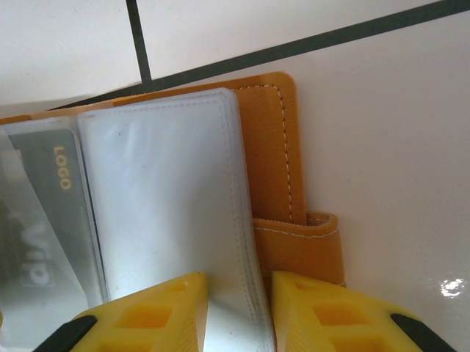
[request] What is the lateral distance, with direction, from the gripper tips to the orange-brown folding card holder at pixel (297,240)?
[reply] Right by 15 millimeters.
